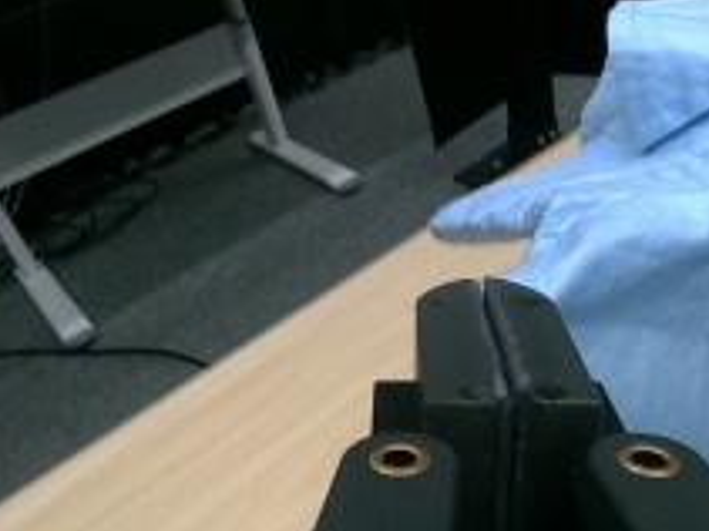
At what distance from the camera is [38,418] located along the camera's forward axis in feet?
4.940

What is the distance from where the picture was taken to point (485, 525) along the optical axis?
7.9cm

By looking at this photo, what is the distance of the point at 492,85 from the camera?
1.518 metres

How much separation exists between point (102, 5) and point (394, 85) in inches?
35.50

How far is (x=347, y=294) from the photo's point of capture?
0.454 meters

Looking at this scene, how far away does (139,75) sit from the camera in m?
1.924

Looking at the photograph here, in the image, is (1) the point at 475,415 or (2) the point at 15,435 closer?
(1) the point at 475,415

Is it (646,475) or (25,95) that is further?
(25,95)

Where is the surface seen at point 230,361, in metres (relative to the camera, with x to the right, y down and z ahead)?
(-0.071, 0.056, 0.430)

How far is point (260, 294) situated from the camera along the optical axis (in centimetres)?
166.5

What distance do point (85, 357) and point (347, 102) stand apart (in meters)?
1.198

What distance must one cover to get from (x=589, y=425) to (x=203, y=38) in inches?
80.61

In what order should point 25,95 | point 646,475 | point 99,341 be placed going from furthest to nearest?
point 25,95, point 99,341, point 646,475

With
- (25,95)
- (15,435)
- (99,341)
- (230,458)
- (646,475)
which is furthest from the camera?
(25,95)

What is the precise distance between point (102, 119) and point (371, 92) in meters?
0.882

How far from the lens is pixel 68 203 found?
7.379ft

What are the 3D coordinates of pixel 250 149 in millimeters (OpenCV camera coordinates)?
(-311, -351, 2272)

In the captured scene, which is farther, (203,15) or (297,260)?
(203,15)

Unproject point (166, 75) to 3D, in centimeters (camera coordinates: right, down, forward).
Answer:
(-48.4, -49.3, 196.3)

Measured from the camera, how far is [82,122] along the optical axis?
1886 mm

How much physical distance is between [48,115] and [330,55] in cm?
103.9

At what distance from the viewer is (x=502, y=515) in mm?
80

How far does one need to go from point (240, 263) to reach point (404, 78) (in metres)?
1.001
